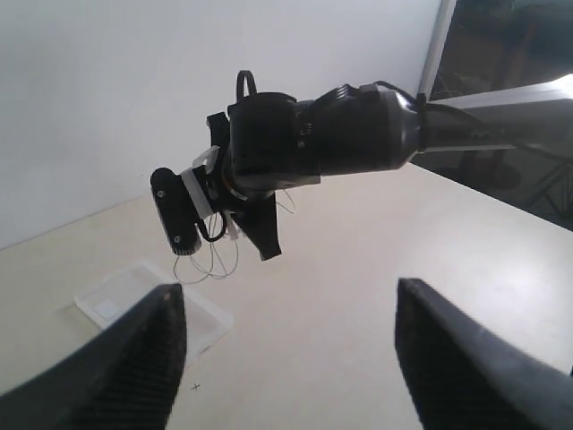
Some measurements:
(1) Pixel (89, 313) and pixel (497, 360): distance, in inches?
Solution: 23.7 in.
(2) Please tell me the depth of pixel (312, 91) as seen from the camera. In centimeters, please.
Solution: 110.8 cm.
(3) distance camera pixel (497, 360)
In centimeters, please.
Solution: 7.7 cm.
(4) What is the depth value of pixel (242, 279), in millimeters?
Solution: 667 mm.
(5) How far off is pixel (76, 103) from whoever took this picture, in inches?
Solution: 26.2 in.
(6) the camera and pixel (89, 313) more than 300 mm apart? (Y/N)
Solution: Y.
